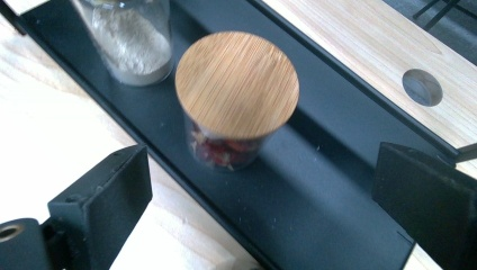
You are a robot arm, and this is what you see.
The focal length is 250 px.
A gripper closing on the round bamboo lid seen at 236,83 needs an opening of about 0.067m.
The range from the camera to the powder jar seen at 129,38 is 0.166m.
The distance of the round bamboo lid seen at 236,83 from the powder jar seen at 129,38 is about 0.089m.
